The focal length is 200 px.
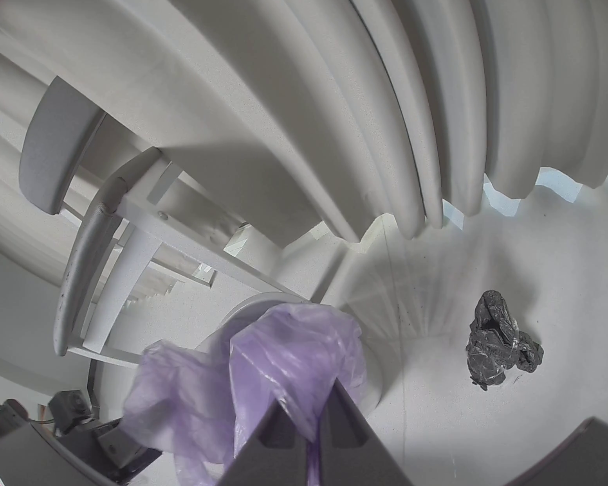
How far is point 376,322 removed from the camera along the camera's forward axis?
37.3 centimetres

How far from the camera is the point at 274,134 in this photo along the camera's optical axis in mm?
282

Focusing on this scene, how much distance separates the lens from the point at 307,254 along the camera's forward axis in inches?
22.15

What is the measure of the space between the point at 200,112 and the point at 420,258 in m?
0.507

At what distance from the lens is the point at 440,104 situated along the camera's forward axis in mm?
236

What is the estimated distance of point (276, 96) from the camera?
0.783 feet

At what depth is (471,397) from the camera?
0.687 ft

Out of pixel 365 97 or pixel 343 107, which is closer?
pixel 365 97

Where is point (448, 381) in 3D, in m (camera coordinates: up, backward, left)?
(-0.230, -0.246, -0.249)

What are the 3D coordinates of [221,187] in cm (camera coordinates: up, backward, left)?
(11.9, -40.5, 17.2)

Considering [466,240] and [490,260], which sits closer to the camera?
[490,260]

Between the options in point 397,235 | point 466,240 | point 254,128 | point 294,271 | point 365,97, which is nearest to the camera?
point 365,97

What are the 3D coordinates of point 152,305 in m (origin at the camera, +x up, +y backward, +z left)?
(-0.364, -1.036, 0.946)

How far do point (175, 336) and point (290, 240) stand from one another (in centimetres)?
69.5

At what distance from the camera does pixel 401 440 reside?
0.227 m

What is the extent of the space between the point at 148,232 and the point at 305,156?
239mm

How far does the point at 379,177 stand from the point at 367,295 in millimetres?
243

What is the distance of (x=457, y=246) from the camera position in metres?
0.356

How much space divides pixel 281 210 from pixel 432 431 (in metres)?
0.553

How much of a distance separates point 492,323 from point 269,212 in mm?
468

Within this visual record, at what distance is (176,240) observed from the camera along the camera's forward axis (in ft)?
0.742

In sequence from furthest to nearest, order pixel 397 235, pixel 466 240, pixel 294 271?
pixel 294 271, pixel 397 235, pixel 466 240

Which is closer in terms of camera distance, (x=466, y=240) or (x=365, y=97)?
(x=365, y=97)
